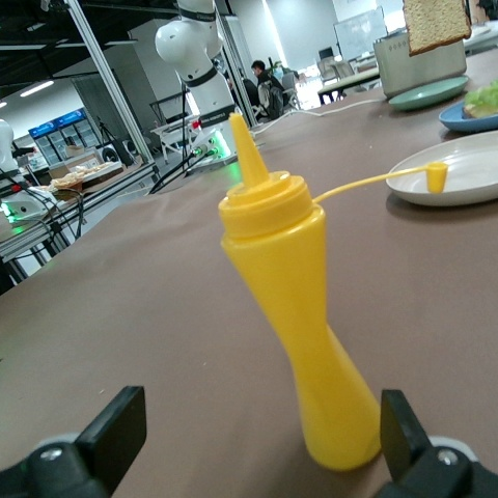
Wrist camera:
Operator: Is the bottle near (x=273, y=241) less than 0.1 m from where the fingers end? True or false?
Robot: True
